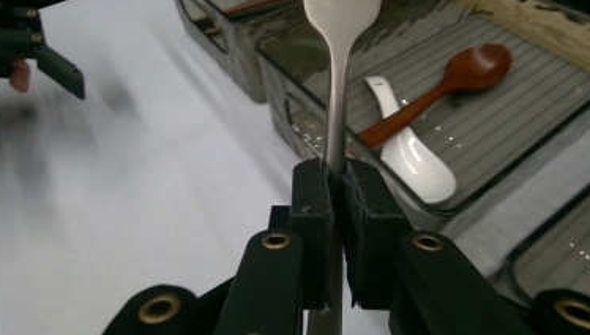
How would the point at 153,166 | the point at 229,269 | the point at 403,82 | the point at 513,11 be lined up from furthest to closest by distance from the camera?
the point at 513,11 > the point at 403,82 > the point at 153,166 > the point at 229,269

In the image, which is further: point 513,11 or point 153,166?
point 513,11

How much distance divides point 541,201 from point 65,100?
0.40 meters

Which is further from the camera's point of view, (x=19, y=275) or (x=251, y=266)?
(x=19, y=275)

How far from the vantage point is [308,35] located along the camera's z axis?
0.26 meters

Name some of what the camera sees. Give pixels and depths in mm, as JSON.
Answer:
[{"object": "metal utensil", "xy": [341, 19], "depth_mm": 85}]

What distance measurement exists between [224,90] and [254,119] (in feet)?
0.16

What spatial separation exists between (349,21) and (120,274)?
0.680 feet

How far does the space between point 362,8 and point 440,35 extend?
281mm

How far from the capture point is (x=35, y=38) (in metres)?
0.25

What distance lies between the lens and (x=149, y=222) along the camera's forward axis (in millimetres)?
236

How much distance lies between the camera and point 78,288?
214 millimetres

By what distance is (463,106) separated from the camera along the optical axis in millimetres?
268

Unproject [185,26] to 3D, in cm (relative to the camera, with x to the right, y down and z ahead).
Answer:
(-11.2, -14.4, 34.7)

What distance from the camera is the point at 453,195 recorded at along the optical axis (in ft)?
0.74

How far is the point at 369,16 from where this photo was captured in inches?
3.35

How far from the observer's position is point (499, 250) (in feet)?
0.66

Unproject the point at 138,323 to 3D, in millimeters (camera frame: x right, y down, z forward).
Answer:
(-24, 23, 52)
